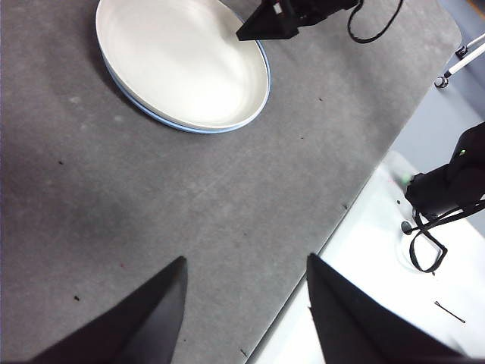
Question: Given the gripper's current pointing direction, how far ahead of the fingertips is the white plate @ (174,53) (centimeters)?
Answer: 33.4 cm.

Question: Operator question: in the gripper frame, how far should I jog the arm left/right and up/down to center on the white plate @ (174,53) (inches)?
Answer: Left 3.5 in, then up 2.8 in.

